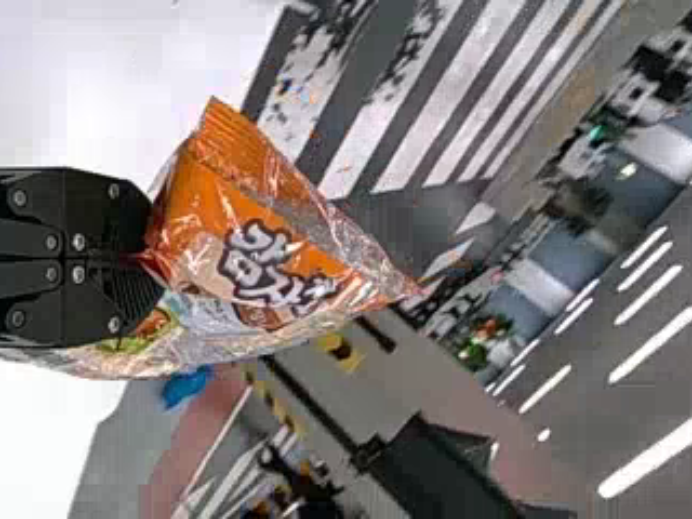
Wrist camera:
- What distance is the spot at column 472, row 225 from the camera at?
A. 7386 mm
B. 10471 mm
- A.
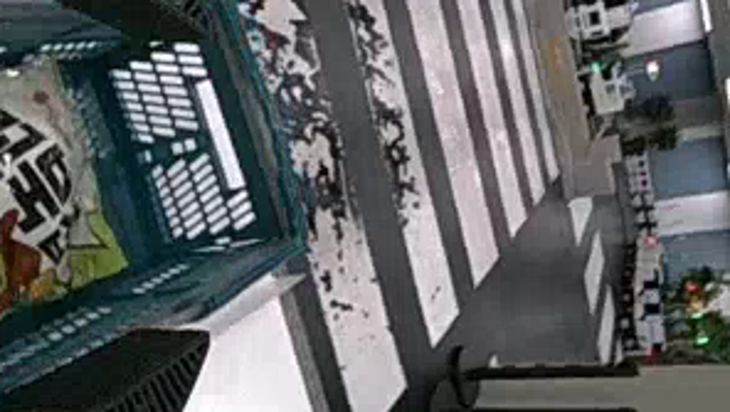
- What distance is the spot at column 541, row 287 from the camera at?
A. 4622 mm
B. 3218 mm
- A.
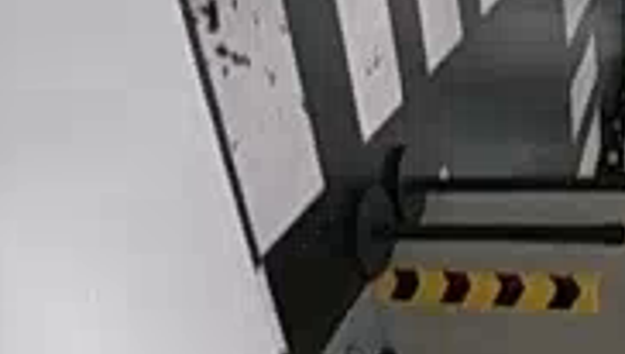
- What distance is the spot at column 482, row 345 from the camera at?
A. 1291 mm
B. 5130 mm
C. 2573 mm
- C.
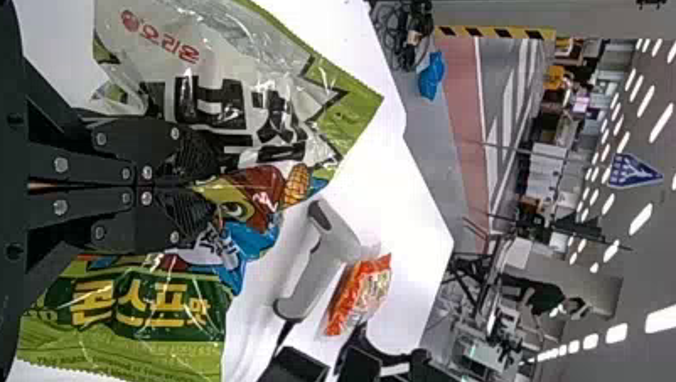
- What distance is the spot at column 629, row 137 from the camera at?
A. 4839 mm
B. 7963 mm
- B.
